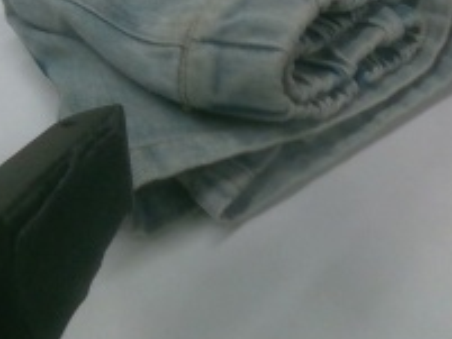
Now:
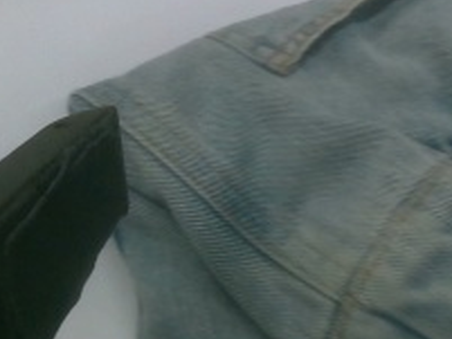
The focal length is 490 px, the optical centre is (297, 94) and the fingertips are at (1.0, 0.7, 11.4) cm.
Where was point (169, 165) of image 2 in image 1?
out of view
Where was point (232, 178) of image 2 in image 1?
[113, 0]
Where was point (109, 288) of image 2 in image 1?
[34, 90]
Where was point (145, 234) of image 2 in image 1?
[61, 57]
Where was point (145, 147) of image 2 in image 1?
out of view
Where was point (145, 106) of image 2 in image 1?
out of view
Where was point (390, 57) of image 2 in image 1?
out of view
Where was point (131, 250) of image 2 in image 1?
[52, 69]
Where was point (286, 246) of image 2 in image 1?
[151, 30]
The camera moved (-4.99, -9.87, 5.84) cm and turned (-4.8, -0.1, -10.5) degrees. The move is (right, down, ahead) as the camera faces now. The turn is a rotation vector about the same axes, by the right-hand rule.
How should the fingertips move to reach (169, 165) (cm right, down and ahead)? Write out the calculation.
Match in image 1: out of view, so can't triangulate
Depth by eye ~ 14.8 cm
Right of the camera = (x - centre x) * depth / focal length = (169 - 297) * 14.8 / 490 = -3.9 cm
Down from the camera = (y - centre y) * depth / focal length = (165 - 94) * 14.8 / 490 = 2.1 cm
Offset = (right, down, depth) - fingertips = (-3.9, 2.1, 14.8) - (1.0, 0.7, 11.4) = (-4.9, 1.4, 3.4) cm
Would closing now pinch that exact spot? no
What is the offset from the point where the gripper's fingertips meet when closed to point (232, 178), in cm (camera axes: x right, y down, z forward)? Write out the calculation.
Match in image 1: (113, 0)
Lens distortion: small
Without the rotation = (113, 0) rotated by (4.8, 0.1, 10.5) degrees = (134, -76)
Shift in y = -76 - 178 = -254 px
Pixels from centre = -76 - 94 = -170 px
Depth = (focal length * move down - pixels from centre * move ahead) / shift = (490 * (-9.87) - (-170) * 5.84) / (-254) = (-4836.3 - (-992.8)) / (-254) = -3843.5 / (-254) = 15.1 cm
Right of the camera = (x - centre x) * depth / focal length = (232 - 297) * 15.1 / 490 = -2.0 cm
Down from the camera = (y - centre y) * depth / focal length = (178 - 94) * 15.1 / 490 = 2.6 cm
Offset = (right, down, depth) - fingertips = (-2.0, 2.6, 15.1) - (1.0, 0.7, 11.4) = (-3.0, 1.9, 3.7) cm
Would closing now pinch that exact spot? no
